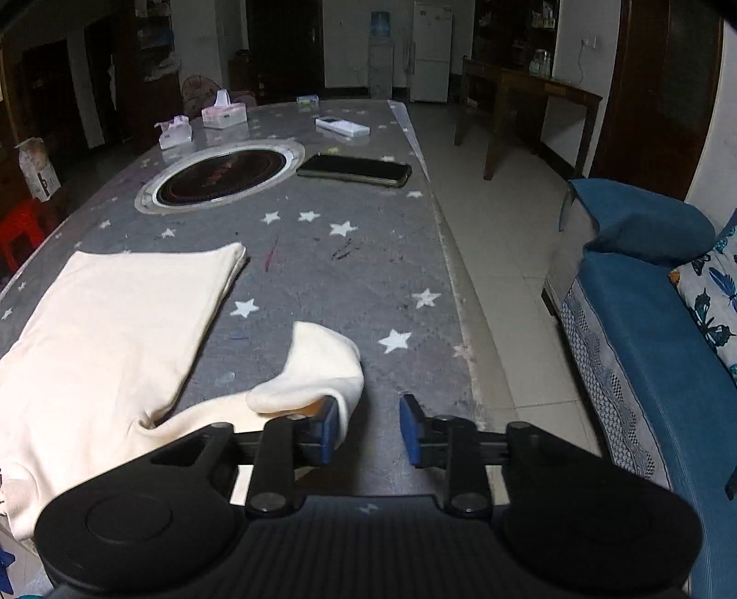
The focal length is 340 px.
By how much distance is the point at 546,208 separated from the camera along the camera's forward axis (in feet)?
5.977

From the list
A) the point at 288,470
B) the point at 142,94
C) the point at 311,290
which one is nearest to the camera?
the point at 288,470

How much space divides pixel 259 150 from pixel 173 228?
0.294 meters

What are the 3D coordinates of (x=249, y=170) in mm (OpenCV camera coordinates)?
(-200, -252, 517)

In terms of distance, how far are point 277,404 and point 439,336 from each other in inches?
5.82

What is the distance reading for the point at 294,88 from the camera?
3.803 meters

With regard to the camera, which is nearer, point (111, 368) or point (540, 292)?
point (111, 368)

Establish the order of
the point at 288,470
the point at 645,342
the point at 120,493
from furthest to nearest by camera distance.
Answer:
the point at 645,342, the point at 288,470, the point at 120,493

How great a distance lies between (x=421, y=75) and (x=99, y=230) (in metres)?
4.364

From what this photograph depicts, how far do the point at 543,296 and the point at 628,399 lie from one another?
67.3cm

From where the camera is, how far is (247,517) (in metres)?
0.054

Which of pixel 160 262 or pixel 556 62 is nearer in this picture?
pixel 160 262

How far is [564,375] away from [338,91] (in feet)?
14.996

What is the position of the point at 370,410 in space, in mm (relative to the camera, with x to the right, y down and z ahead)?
(2, 60, 221)

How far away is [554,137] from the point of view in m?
2.198

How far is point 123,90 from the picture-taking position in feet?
7.721

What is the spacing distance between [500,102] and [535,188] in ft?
2.182

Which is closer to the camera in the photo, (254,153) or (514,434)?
(514,434)

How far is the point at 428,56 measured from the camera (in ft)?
10.748

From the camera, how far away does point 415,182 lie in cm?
45.9

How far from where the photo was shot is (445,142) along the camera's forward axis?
2.569 m

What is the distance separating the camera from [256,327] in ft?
0.886

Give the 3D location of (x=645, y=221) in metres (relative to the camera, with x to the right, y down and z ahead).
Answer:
(0.854, -0.301, 0.765)
